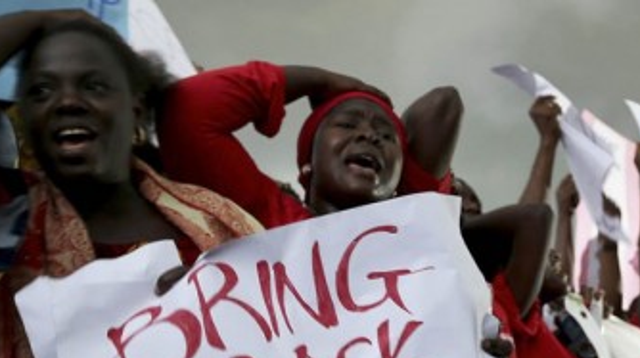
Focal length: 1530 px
measured depth of the red headband ... 8.9 feet.
the red headband width (real) ... 0.6 feet.
